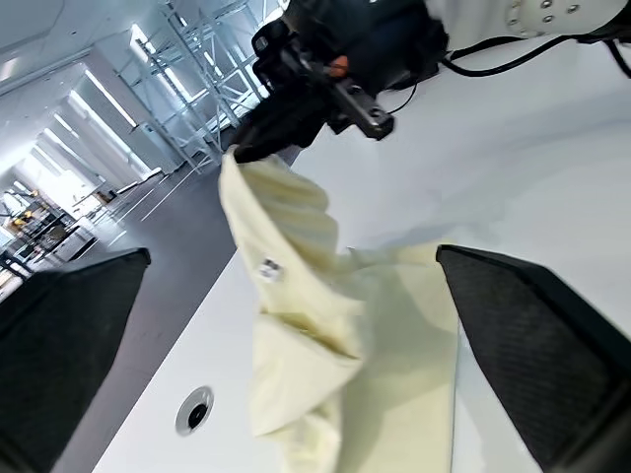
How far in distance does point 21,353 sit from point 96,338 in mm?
21

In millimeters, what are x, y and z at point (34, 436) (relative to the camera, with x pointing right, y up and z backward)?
(-50, -33, -52)

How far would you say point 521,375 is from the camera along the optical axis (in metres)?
0.063

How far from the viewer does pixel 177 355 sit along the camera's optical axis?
0.534 meters

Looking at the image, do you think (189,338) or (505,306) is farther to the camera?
(189,338)

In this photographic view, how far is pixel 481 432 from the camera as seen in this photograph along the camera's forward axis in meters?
0.227

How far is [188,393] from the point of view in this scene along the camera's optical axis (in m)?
0.444

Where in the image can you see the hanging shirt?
[315,325]

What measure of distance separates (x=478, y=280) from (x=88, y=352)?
96 millimetres

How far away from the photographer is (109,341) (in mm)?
78

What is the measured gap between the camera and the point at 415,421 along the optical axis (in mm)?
257

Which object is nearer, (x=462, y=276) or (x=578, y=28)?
(x=462, y=276)

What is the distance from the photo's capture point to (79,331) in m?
0.066

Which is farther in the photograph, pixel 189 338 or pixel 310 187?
pixel 189 338

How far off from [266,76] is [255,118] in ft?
0.163

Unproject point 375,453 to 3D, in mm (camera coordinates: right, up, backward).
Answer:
(52, -174, -255)

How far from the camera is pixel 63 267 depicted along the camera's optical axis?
0.066 m

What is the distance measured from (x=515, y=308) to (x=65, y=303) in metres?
0.095
